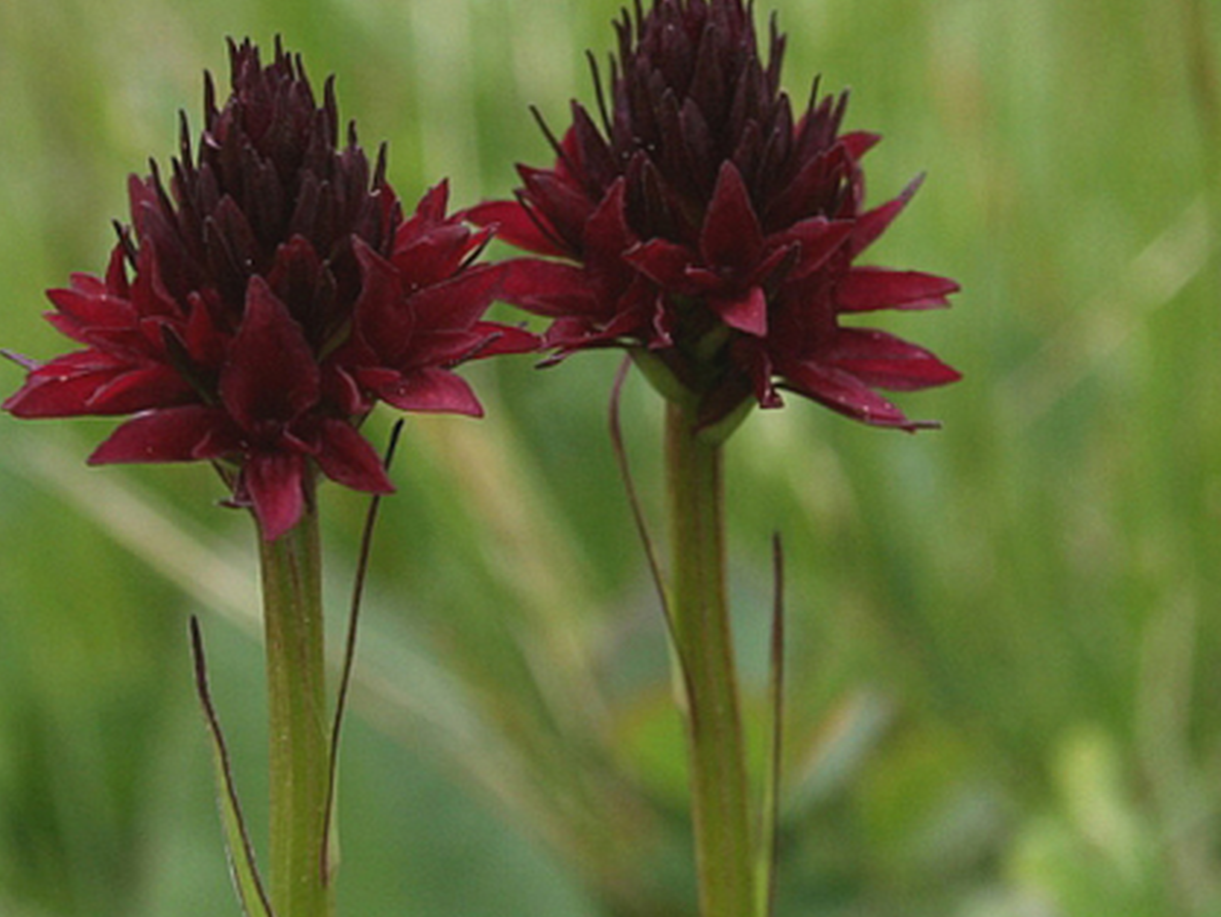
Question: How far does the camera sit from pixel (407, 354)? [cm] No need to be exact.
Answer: 11cm.

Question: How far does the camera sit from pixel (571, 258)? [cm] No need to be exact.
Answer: 12cm.

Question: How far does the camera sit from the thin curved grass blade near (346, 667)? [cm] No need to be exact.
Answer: 12cm.

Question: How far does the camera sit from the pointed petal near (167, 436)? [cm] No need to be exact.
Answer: 11cm.

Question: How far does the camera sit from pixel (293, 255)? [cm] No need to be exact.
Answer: 11cm.

